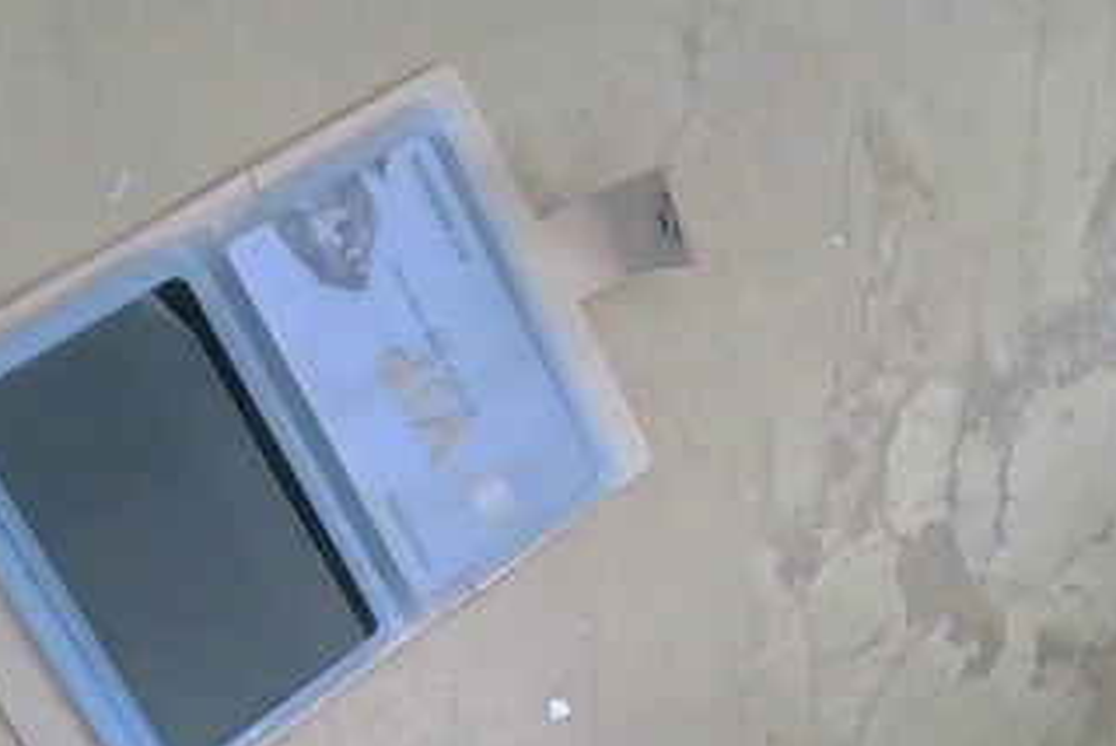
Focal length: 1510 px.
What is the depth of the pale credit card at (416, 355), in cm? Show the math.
Real size: about 8.7 cm
Edges: (329, 191), (519, 546)
Size in pixels = sqrt((519 - 329)^2 + (546 - 191)^2) = 403 px
Depth = focal length * real size / size in pixels = 1510 * 8.7 / 403 = 32.6 cm
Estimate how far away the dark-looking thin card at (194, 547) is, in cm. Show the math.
Real size: about 8.4 cm
Edges: (67, 342), (286, 696)
Size in pixels = sqrt((286 - 67)^2 + (696 - 342)^2) = 416 px
Depth = focal length * real size / size in pixels = 1510 * 8.4 / 416 = 30.5 cm
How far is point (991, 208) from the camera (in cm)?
40.9
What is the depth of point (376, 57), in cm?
32.7
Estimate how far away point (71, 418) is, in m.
0.292
